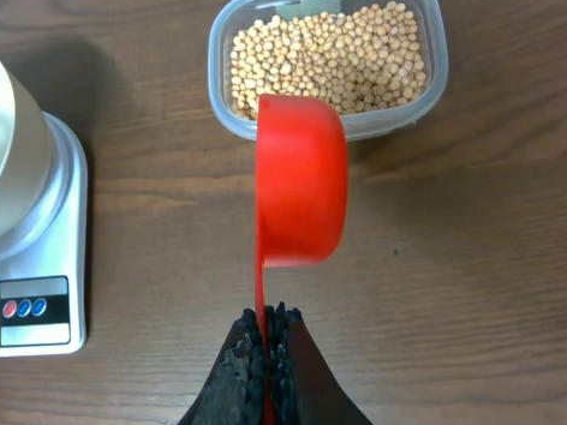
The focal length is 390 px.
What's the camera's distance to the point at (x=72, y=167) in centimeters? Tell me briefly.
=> Maybe 32.4 cm.
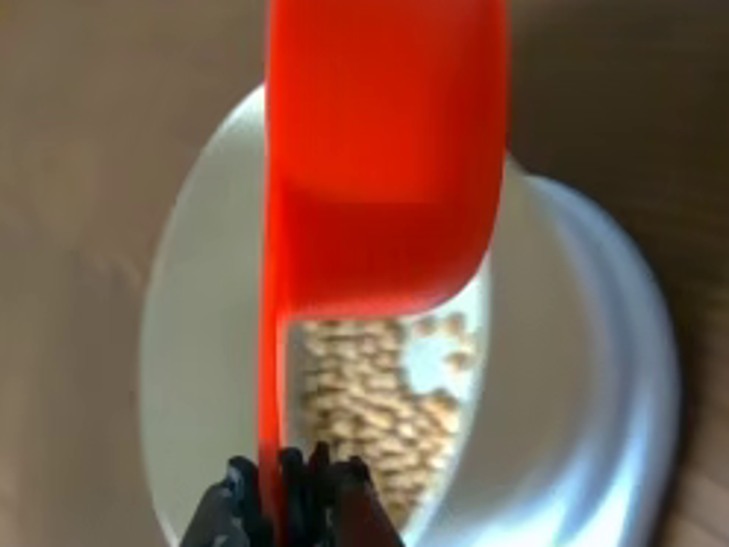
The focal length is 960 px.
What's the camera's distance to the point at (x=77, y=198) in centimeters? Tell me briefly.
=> Maybe 67.2 cm.
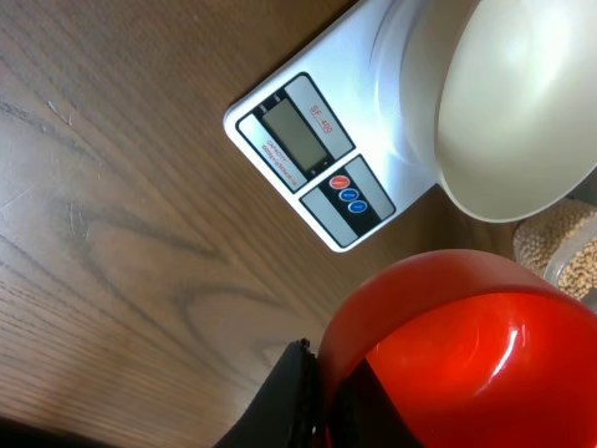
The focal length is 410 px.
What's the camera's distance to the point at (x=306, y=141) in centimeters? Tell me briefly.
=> Maybe 26.9 cm.
